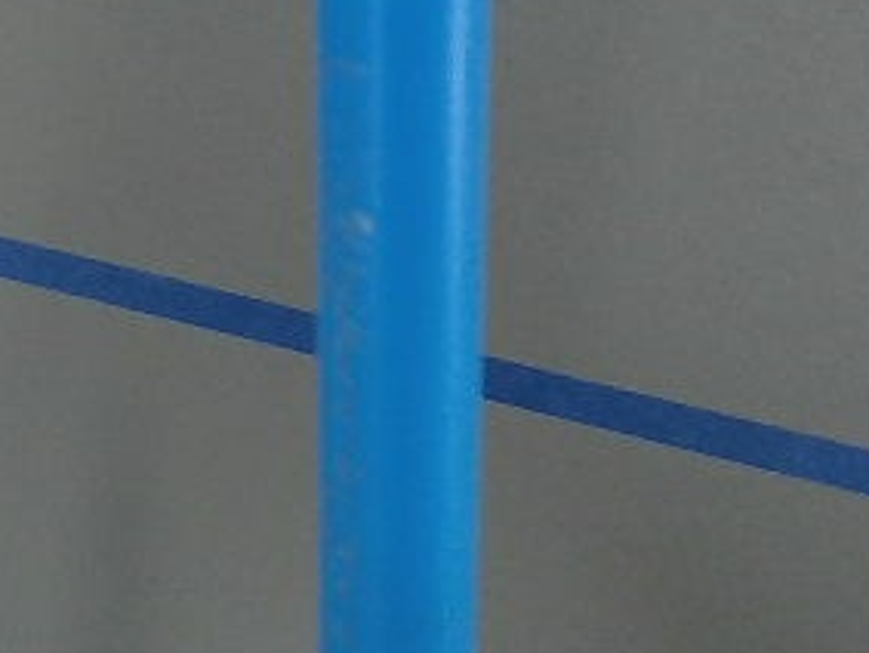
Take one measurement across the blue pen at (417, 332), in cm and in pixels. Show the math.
Physical size ≈ 1.4 cm
Opposite edges: (322, 332), (482, 332)
Size in the image = 482 - 322 = 160 px
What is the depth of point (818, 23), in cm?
31.8
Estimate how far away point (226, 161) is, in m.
0.34
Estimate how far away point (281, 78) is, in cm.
34.1
